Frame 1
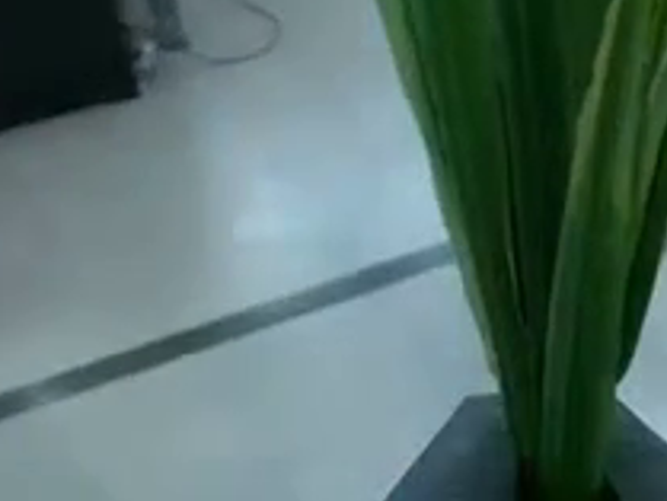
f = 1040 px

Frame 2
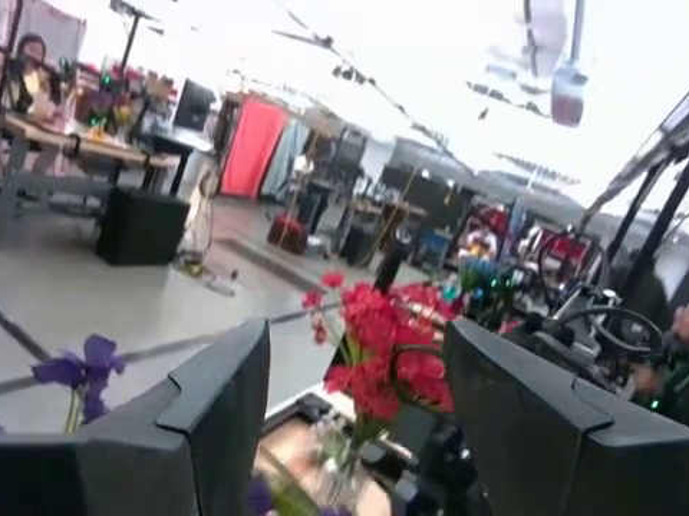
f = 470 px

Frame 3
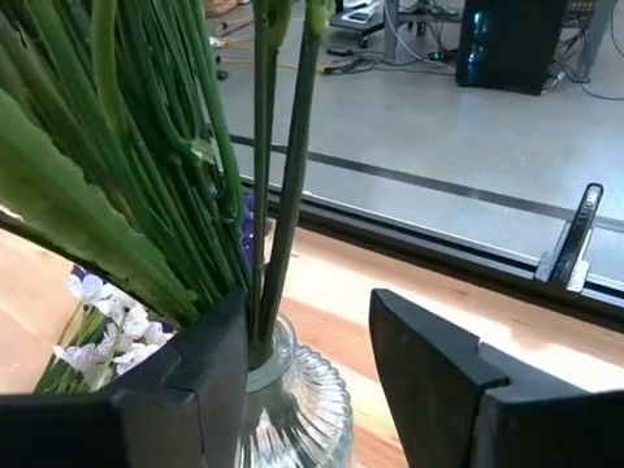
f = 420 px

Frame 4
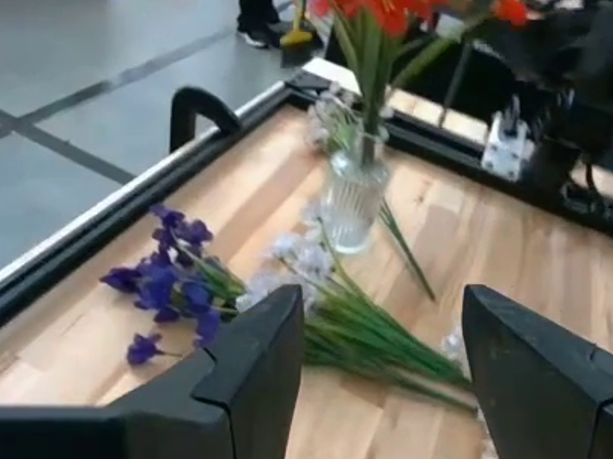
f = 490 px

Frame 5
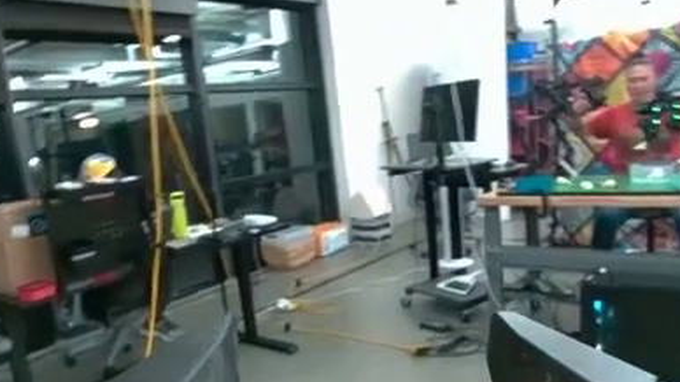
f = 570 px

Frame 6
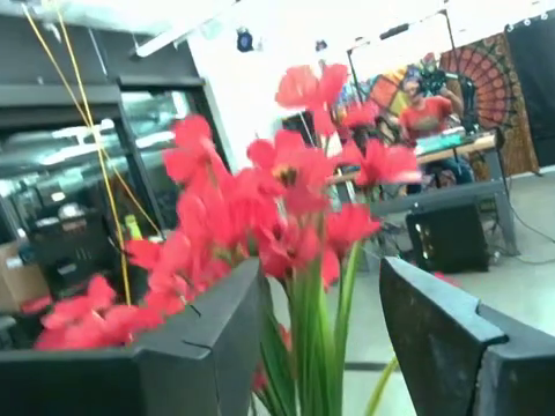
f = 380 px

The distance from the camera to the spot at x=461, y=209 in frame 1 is 0.09 metres.
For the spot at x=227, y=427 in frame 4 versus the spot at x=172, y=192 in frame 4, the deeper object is the spot at x=172, y=192 in frame 4.
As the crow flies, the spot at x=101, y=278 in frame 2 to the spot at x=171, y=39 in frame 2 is 2.89 metres.
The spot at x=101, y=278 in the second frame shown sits 3.14 metres from the camera.
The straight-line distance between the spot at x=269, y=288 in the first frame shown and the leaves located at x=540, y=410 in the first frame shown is 2.02 metres.
